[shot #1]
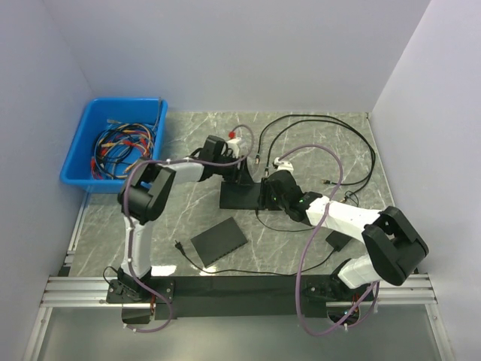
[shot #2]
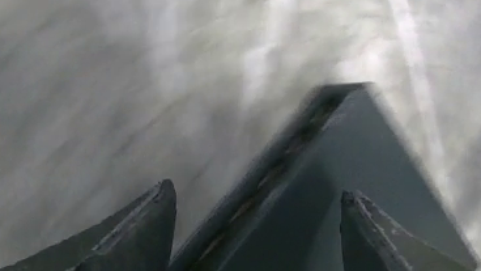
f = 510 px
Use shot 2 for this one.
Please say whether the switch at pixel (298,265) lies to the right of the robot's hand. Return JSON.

{"answer": true}

